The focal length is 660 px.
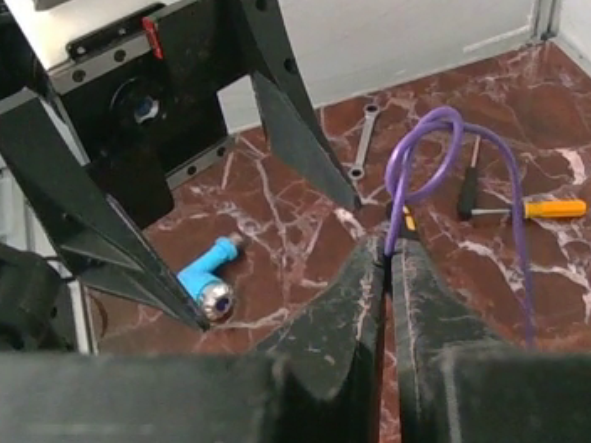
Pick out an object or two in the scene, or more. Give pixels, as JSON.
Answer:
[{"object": "purple strand", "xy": [437, 151]}]

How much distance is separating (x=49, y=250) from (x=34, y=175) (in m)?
0.544

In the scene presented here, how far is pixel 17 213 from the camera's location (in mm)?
843

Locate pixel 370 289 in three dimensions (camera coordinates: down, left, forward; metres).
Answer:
(0.011, -0.012, 0.107)

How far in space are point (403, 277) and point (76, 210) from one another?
0.679 feet

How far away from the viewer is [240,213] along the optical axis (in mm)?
786

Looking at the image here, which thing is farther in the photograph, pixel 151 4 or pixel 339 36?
pixel 339 36

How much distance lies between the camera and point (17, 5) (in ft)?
0.941

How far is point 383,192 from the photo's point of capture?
0.776 meters

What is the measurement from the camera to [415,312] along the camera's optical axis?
96mm

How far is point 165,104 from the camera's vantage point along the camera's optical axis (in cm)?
33.9

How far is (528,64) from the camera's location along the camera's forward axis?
2.938 ft

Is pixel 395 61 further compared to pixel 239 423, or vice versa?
pixel 395 61

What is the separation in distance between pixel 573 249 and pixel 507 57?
34.8 centimetres

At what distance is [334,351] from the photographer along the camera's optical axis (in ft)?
0.272

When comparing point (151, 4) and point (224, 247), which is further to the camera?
point (224, 247)

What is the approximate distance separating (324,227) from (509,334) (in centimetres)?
23.7

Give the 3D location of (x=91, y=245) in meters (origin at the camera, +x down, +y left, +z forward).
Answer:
(0.010, 0.089, 0.310)
